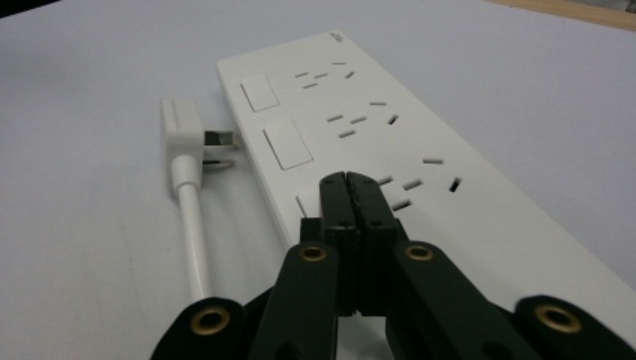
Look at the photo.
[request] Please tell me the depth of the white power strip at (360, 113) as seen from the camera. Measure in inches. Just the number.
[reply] 6.1
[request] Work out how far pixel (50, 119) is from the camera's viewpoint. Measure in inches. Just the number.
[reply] 8.4
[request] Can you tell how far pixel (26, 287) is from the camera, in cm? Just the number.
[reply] 13.3
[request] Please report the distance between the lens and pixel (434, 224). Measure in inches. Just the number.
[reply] 4.4
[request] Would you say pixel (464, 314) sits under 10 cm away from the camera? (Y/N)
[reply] Y
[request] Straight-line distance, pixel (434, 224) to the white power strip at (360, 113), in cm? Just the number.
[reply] 6.6
